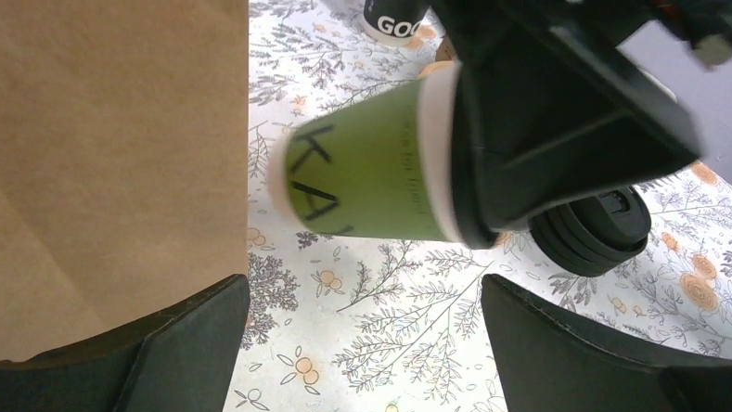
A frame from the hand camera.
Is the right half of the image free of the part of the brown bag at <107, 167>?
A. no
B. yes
B. yes
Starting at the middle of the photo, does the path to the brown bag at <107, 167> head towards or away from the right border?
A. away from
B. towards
A. away from
